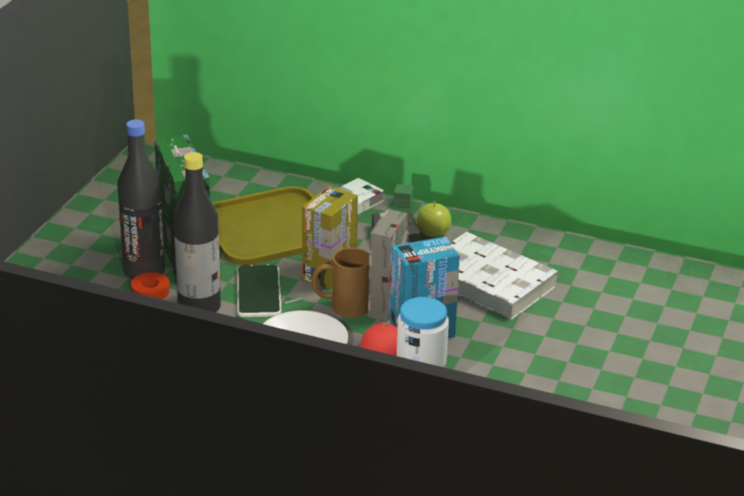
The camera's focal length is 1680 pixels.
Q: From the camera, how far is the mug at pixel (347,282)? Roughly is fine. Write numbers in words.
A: Two hundred ninety-one centimetres.
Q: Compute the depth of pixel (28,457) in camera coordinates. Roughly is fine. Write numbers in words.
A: Two hundred thirty-three centimetres.
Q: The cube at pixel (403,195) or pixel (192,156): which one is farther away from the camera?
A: The cube at pixel (403,195).
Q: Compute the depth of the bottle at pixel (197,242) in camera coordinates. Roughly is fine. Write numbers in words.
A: Two hundred eighty-six centimetres.
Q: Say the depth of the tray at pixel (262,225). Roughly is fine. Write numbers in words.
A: Three hundred twenty centimetres.
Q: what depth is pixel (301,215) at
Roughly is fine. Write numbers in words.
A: Three hundred twenty-four centimetres.
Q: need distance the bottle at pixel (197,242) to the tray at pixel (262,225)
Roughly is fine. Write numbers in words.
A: Thirty-six centimetres.
